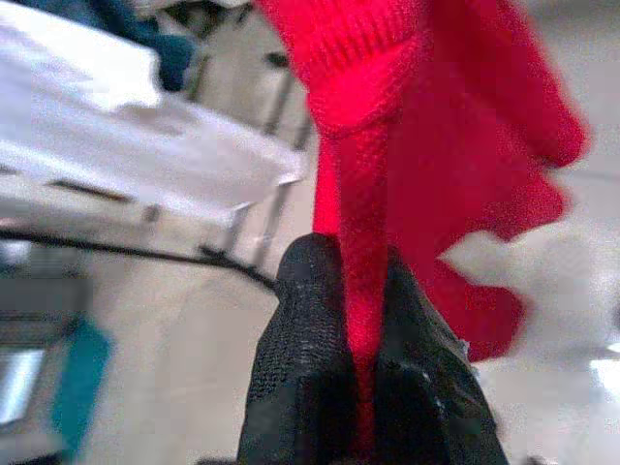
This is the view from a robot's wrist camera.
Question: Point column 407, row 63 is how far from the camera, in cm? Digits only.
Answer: 5.8

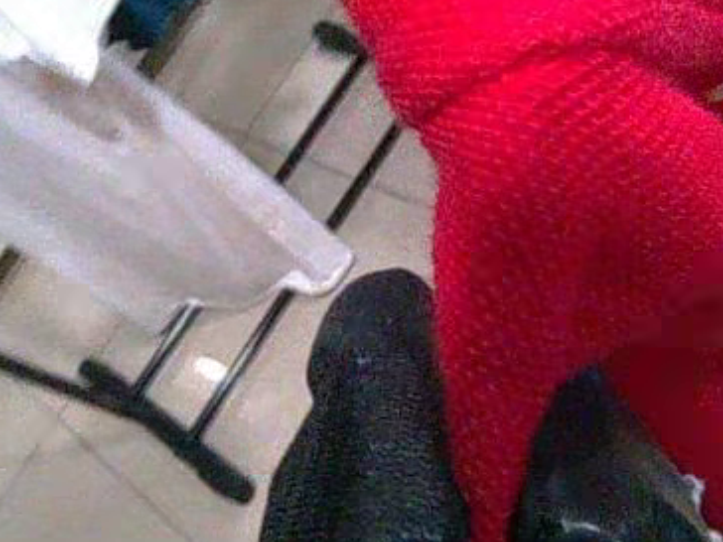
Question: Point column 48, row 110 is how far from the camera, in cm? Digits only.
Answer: 80.7

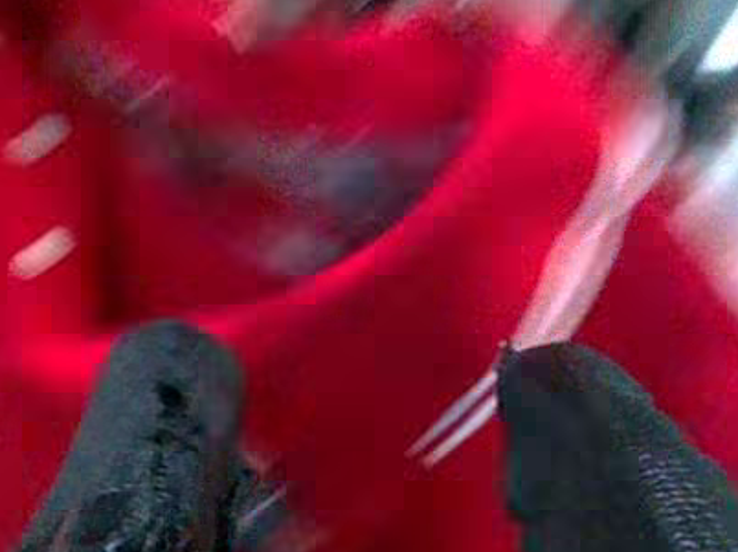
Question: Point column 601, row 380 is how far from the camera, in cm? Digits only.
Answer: 8.3

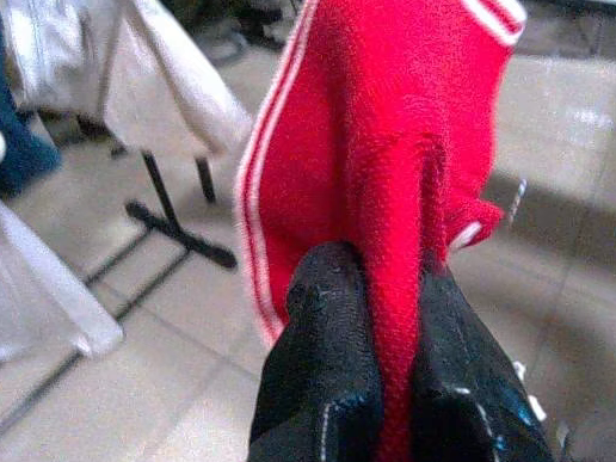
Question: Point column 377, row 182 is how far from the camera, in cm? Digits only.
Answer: 7.1

